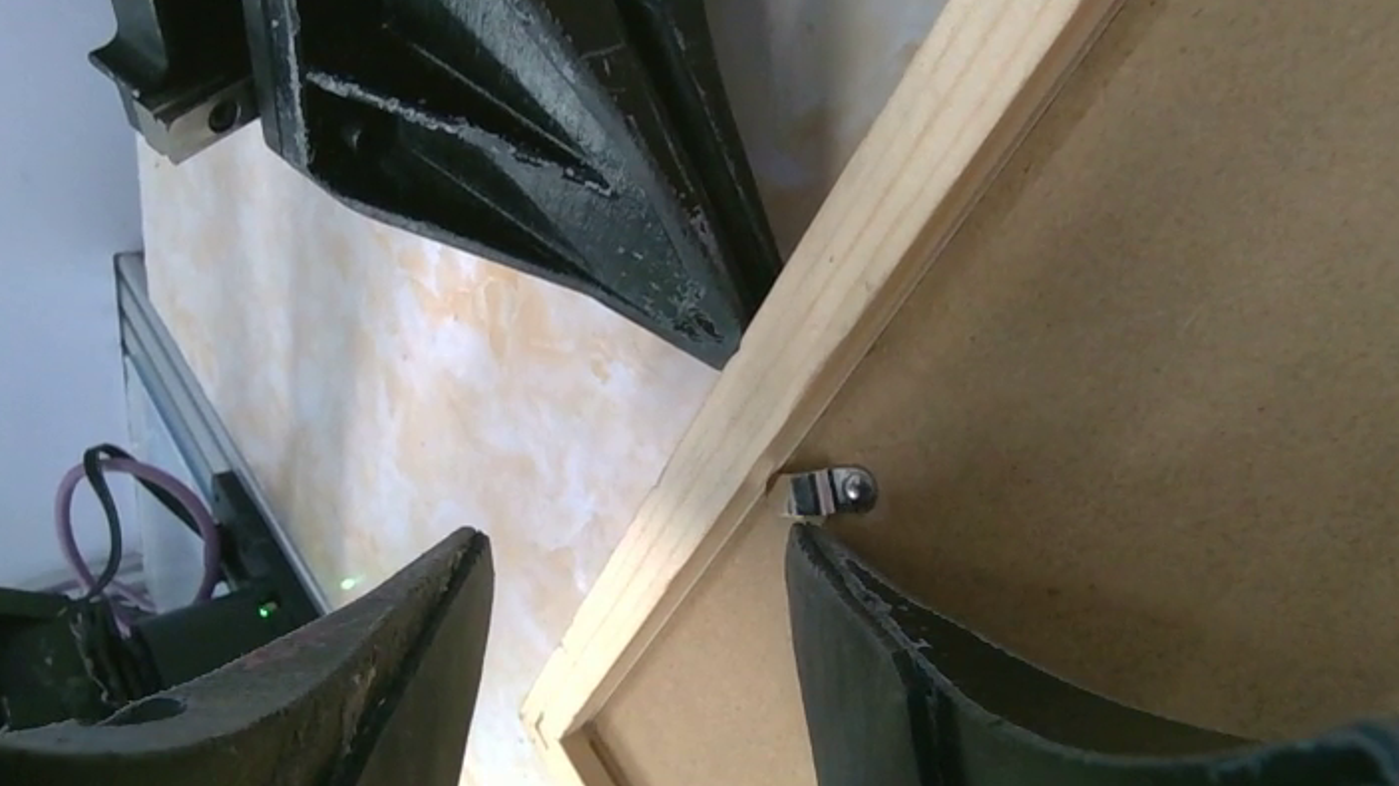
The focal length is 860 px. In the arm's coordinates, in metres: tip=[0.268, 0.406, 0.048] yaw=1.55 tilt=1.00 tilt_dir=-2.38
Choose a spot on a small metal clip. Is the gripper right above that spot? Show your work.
Small metal clip: at (828, 490)
Going straight down, the gripper lands at: (700, 525)
Offset right in the picture ≈ 0.023 m
Offset up in the picture ≈ 0.010 m
Picture right, in the arm's axes = (cos(yaw), sin(yaw)) = (cos(1.55), sin(1.55)) = (0.021, 1.000)
Picture up, in the arm's axes = (-sin(yaw), cos(yaw)) = (-1.000, 0.021)
Move = offset right * picture right + offset up * picture up = 0.023 * (0.021, 1.000) + 0.010 * (-1.000, 0.021) = (-0.010, 0.023) m
Target = tip + move = (0.268, 0.406) + (-0.010, 0.023) = (0.258, 0.429) m
Length of the move = sqrt((-0.010)^2 + 0.023^2) = 0.025 m
Lined up (within 0.02 m)? 0.025 >= 0.02, so no
